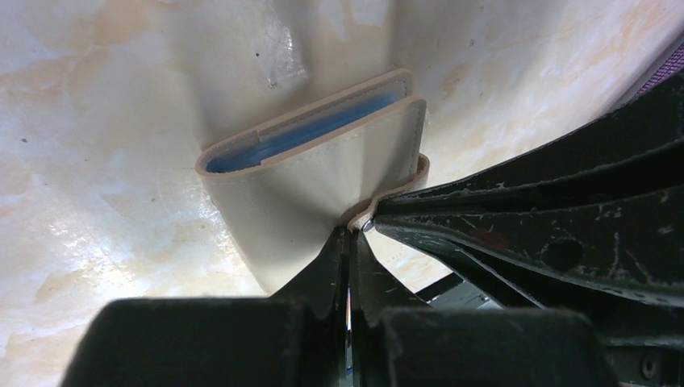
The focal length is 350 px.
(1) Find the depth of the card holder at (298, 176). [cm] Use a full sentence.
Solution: The range from the camera to the card holder at (298, 176) is 11.0 cm.
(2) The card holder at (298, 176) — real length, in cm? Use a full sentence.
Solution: Along its longest axis, the card holder at (298, 176) measures 7.7 cm.
